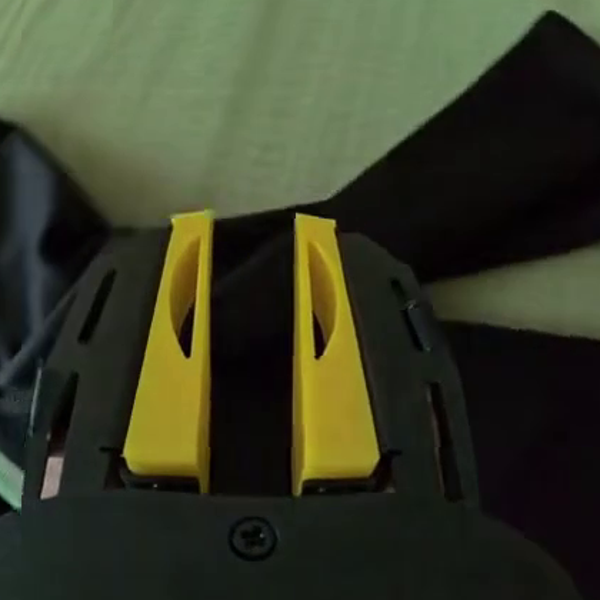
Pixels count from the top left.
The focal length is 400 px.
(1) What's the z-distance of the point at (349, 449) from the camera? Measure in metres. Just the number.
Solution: 0.069
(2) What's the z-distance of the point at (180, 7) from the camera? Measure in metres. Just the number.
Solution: 0.310
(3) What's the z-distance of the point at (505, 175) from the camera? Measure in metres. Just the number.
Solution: 0.228
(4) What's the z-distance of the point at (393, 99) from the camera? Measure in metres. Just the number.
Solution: 0.267
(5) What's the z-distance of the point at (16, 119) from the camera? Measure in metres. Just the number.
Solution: 0.337
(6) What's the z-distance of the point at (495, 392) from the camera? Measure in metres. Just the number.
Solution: 0.231
